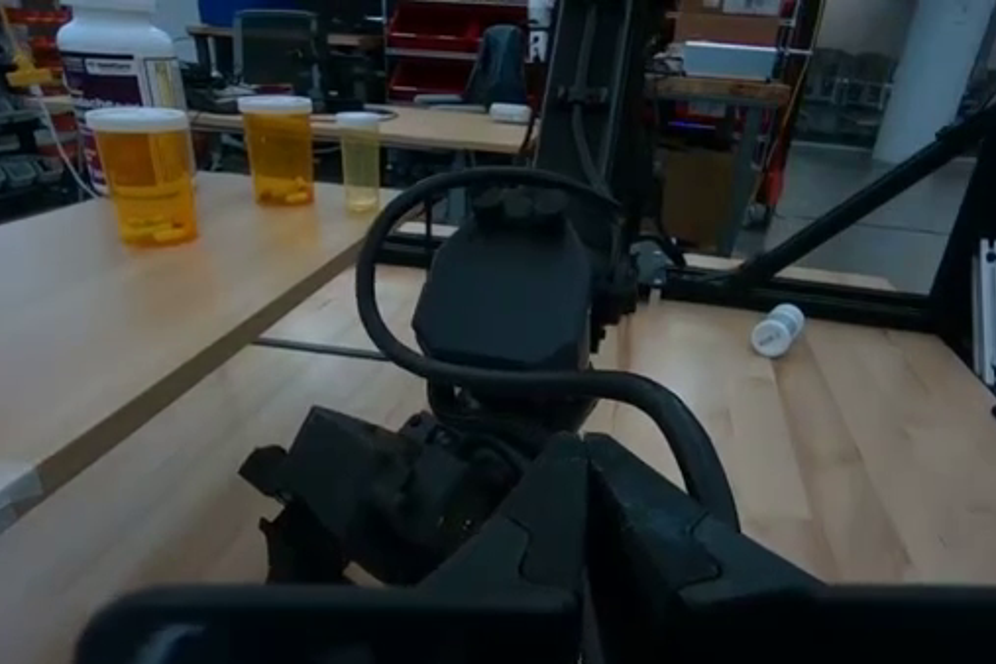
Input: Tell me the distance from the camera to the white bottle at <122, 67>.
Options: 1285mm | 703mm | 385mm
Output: 385mm
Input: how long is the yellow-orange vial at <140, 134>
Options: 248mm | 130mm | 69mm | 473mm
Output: 69mm
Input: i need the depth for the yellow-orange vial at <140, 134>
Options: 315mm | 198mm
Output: 315mm
